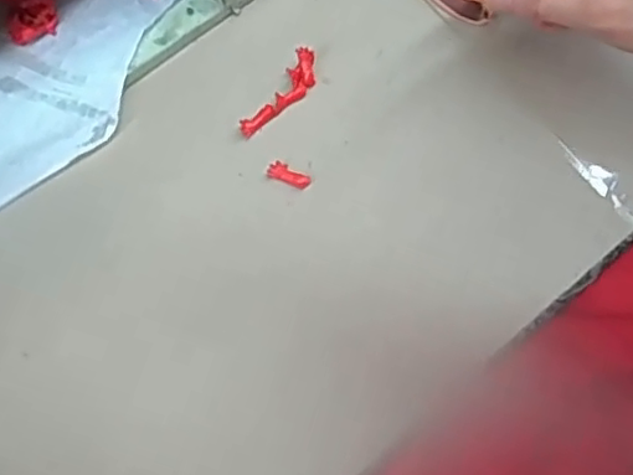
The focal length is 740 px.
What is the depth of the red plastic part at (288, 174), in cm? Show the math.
Endpoints: (267, 167), (311, 184)
Actual size ≈ 2.6 cm
Size in the image = √((311 - 267)² + (184 - 167)²) = 47 px
Depth = focal length × actual size / size in the image = 740 × 2.6 / 47 = 40.9 cm
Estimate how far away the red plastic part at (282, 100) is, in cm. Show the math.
Endpoints: (314, 52), (246, 138)
Actual size ≈ 6.3 cm
Size in the image = √((314 - 246)² + (138 - 52)²) = 110 px
Depth = focal length × actual size / size in the image = 740 × 6.3 / 110 = 42.4 cm
